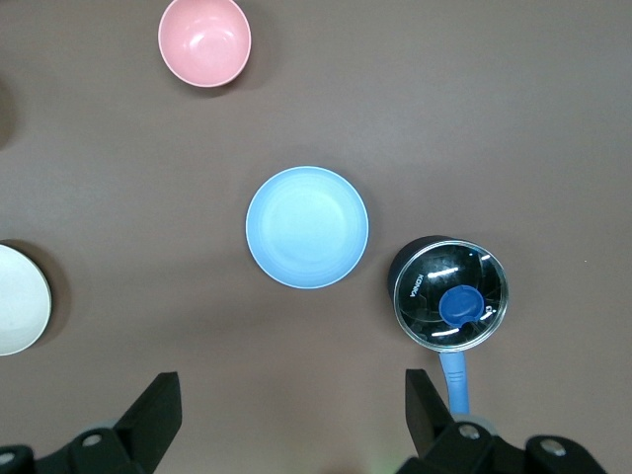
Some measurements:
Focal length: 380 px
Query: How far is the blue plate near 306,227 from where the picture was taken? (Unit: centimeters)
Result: 64.1 centimetres
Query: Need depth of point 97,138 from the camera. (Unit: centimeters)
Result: 63.1 centimetres
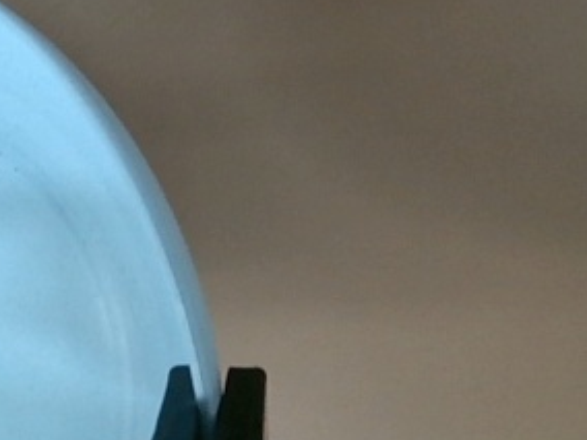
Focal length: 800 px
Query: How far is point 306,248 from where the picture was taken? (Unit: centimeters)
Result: 41.6 centimetres
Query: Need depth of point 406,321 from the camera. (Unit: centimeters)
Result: 42.1 centimetres
